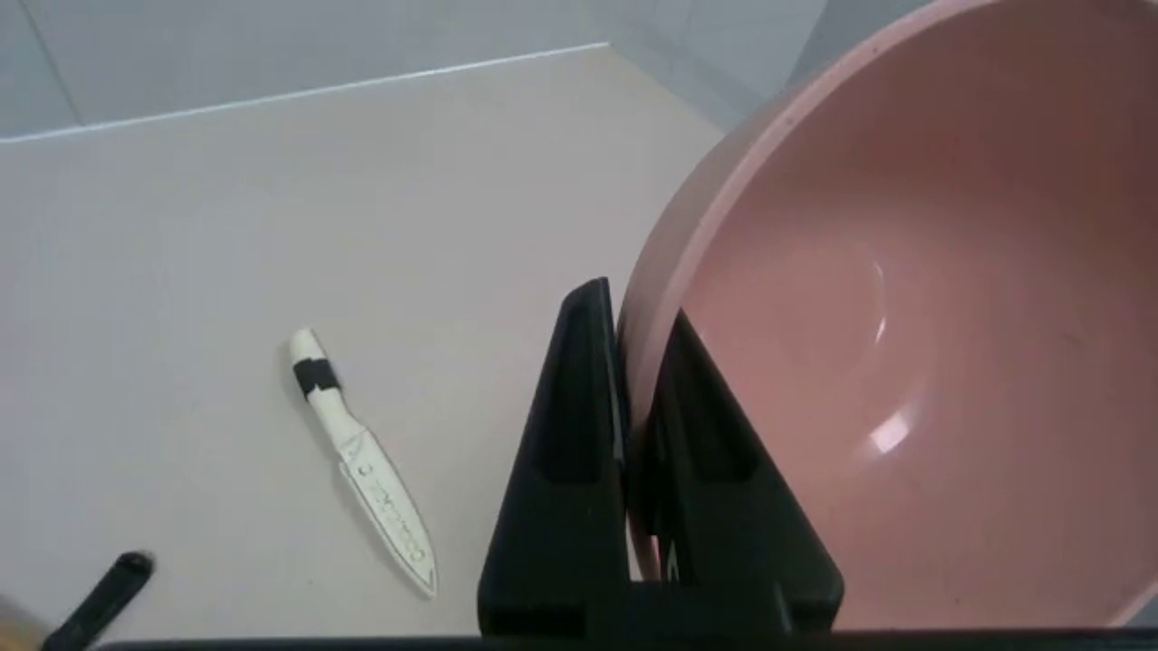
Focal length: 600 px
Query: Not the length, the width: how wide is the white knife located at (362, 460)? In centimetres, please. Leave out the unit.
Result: 2.7
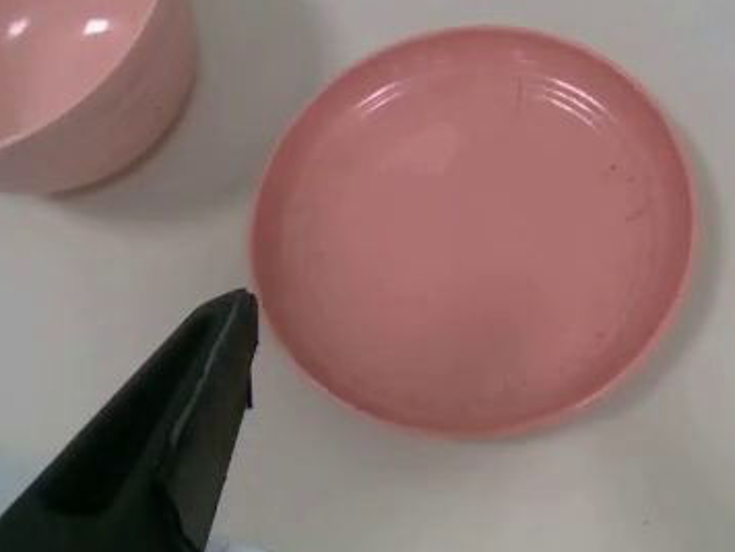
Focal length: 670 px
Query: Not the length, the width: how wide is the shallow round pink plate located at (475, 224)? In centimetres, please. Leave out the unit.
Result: 18.0
